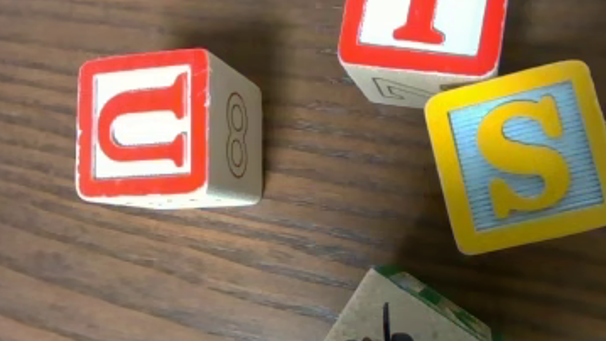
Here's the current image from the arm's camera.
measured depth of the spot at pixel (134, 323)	145 millimetres.
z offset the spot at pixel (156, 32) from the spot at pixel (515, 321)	38 millimetres.
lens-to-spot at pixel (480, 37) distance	98 millimetres.
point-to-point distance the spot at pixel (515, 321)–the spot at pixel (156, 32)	118 millimetres.
